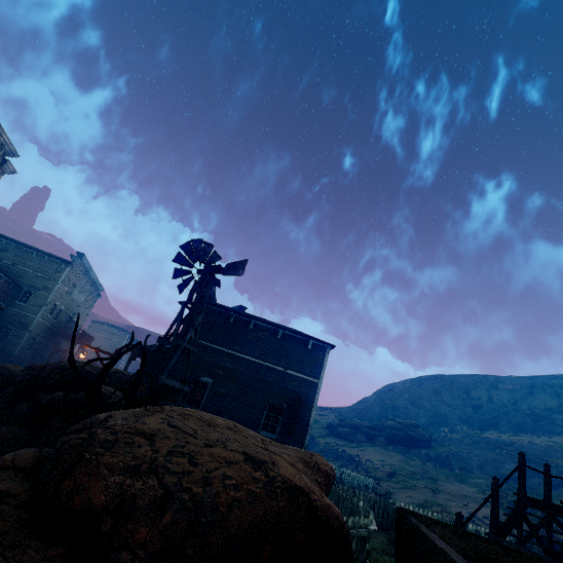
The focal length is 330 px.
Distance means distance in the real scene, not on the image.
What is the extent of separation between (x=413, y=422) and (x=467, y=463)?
955 cm

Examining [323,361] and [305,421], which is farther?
[323,361]

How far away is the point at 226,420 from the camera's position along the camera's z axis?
2202 mm

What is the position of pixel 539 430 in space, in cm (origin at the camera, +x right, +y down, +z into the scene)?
(4090, 2377, 5345)

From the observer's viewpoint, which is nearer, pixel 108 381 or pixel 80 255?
pixel 108 381

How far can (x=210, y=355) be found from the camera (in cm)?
1719

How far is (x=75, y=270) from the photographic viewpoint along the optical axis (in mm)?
35051

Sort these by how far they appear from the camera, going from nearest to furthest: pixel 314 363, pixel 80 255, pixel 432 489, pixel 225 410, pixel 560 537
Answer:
pixel 225 410
pixel 314 363
pixel 560 537
pixel 432 489
pixel 80 255

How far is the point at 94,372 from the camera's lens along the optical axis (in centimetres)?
690

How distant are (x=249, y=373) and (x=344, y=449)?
35087mm

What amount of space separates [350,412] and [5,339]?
197 feet

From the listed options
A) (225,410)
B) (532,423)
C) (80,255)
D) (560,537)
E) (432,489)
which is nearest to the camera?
(225,410)

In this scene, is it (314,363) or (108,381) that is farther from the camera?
(314,363)

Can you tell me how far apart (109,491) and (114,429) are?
1.18ft

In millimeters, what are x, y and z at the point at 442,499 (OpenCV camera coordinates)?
(13209, 18017, 27296)

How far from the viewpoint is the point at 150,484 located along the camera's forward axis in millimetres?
1258

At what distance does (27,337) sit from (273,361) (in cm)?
2706

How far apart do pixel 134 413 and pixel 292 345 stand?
16.6 m

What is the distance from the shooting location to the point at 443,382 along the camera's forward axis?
2827 inches

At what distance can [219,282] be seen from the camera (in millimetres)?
14989

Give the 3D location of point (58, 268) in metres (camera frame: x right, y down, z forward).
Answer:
(-23.06, -1.32, 32.97)

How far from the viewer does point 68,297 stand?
3596 centimetres

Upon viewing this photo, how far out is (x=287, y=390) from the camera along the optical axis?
17.2 m
